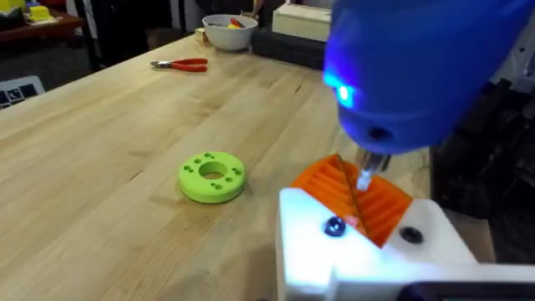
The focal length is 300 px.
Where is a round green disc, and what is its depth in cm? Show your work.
Location: (212, 170)
Endpoints: (178, 177), (245, 177)
Span in pixels = 245 - 178 = 67 px
Real span: about 8.5 cm
Depth = focal length * real span / span in pixels = 300 * 8.5 / 67 = 38.1 cm
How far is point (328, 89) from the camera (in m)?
0.690
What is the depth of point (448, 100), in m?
0.070
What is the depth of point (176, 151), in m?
0.460
